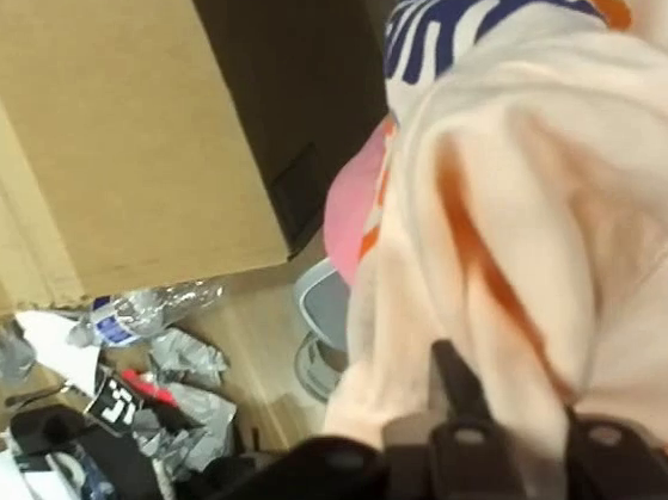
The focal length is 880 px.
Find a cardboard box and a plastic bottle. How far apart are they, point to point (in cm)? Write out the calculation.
Cardboard box: at (46, 44), depth ≈ 50.0 cm
Plastic bottle: at (130, 315), depth ≈ 90.0 cm
Gap across the image ≈ 17.6 cm
Depth gap = 90.0 - 50.0 = 40.0 cm
Distance = √(gap across the image² + depth gap²) = √(17.6² + 40.0²) = 43.7 cm
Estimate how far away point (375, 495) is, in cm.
11.9
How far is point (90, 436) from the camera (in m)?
1.019
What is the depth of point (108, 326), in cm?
89.9
